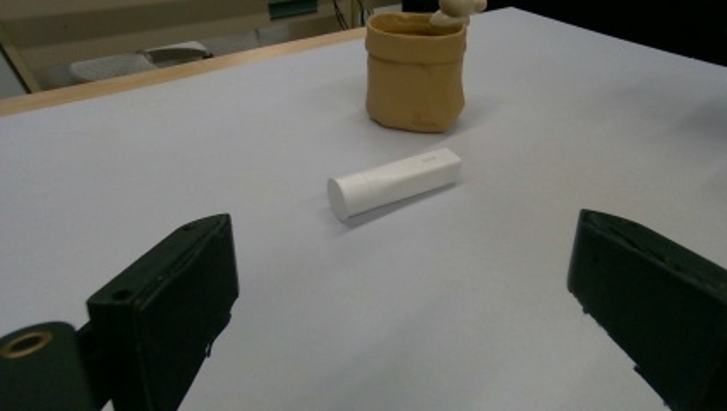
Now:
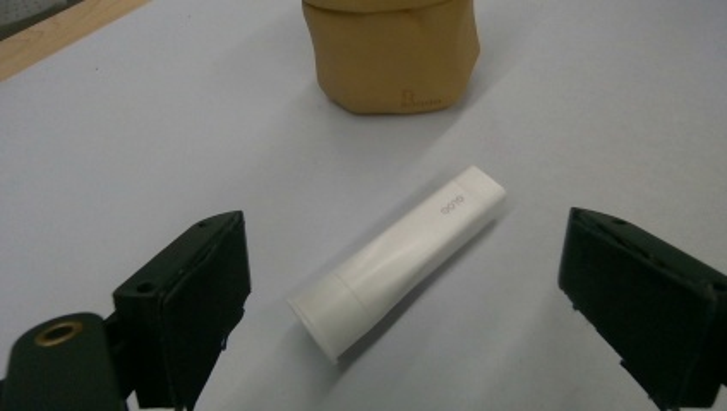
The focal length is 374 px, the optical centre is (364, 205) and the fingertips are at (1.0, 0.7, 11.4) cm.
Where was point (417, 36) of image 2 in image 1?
[426, 81]
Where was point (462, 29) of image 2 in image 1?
[451, 83]
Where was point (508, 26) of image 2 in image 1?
[489, 103]
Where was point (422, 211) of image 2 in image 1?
[411, 159]
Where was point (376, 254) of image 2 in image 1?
[382, 170]
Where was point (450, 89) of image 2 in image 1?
[442, 119]
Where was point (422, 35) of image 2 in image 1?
[429, 80]
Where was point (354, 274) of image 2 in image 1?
[369, 174]
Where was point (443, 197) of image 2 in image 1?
[425, 155]
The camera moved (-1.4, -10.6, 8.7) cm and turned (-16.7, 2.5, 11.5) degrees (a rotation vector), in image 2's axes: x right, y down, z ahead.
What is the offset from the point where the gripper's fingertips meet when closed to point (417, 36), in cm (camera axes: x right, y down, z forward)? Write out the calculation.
In image 1: (426, 81)
Lens distortion: small
Without the rotation = (426, 81) rotated by (16.7, -2.5, -11.5) degrees = (376, -66)
Shift in y = -66 - 36 = -102 px
Pixels from centre = -66 - 205 = -271 px
Depth = (focal length · move down - pixels from centre · move ahead) / shift = (374 · (-10.6) - (-271) · 8.7) / (-102) = (-3964.4 - (-2357.7)) / (-102) = -1606.7 / (-102) = 15.8 cm
Right of the camera = (x - centre x) · depth / focal length = (417 - 364) · 15.8 / 374 = 2.2 cm
Down from the camera = (y - centre y) · depth / focal length = (36 - 205) · 15.8 / 374 = -7.1 cm
Offset = (right, down, depth) - fingertips = (2.2, -7.1, 15.8) - (1.0, 0.7, 11.4) = (1.2, -7.8, 4.4) cm
Between the fingers? no
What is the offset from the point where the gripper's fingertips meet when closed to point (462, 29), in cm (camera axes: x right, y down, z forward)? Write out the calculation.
In image 1: (451, 83)
Lens distortion: small
Without the rotation = (451, 83) rotated by (16.7, -2.5, -11.5) degrees = (405, -69)
Shift in y = -69 - 29 = -98 px
Pixels from centre = -69 - 205 = -274 px
Depth = (focal length · move down - pixels from centre · move ahead) / shift = (374 · (-10.6) - (-274) · 8.7) / (-98) = (-3964.4 - (-2383.8)) / (-98) = -1580.6 / (-98) = 16.1 cm
Right of the camera = (x - centre x) · depth / focal length = (462 - 364) · 16.1 / 374 = 4.2 cm
Down from the camera = (y - centre y) · depth / focal length = (29 - 205) · 16.1 / 374 = -7.6 cm
Offset = (right, down, depth) - fingertips = (4.2, -7.6, 16.1) - (1.0, 0.7, 11.4) = (3.2, -8.3, 4.7) cm
Between the fingers? no
